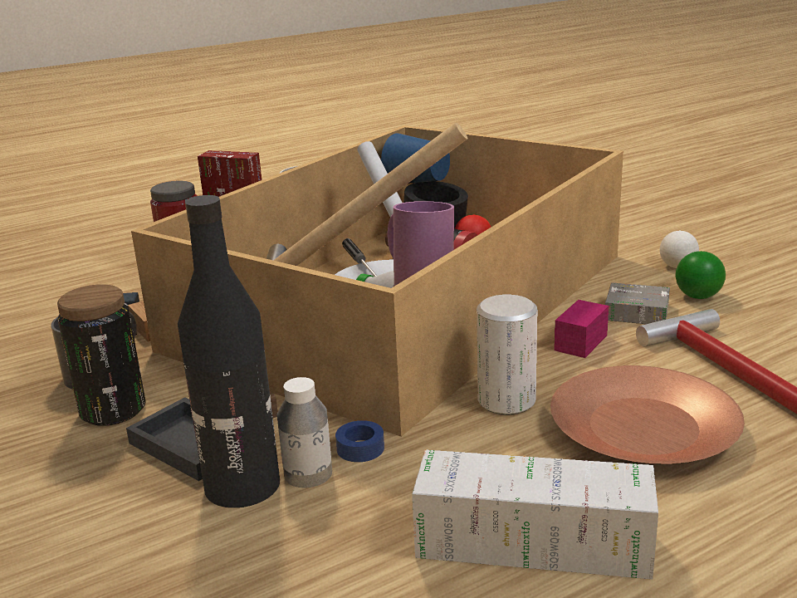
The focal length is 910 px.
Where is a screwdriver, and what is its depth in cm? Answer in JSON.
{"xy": [356, 253], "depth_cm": 138.2}
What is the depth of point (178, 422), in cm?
103.0
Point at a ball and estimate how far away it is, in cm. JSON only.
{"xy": [700, 275], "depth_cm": 123.4}
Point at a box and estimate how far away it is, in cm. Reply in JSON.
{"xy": [637, 303], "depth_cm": 120.5}
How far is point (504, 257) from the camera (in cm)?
110.6
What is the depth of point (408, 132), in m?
1.563
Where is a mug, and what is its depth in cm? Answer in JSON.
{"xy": [419, 236], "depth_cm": 105.5}
